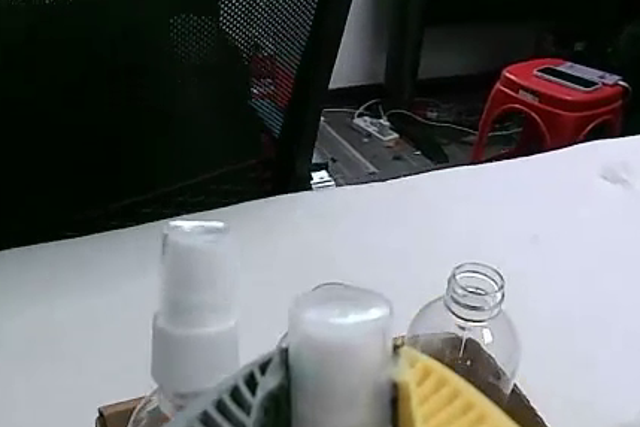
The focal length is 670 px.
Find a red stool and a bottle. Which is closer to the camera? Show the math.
Red stool: at (563, 115), depth ≈ 157.9 cm
Bottle: at (196, 354), depth ≈ 17.7 cm
Depths: 17.7 < 157.9
Closer: bottle
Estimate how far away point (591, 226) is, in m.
0.489
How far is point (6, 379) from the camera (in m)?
0.314
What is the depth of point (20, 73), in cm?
45.7
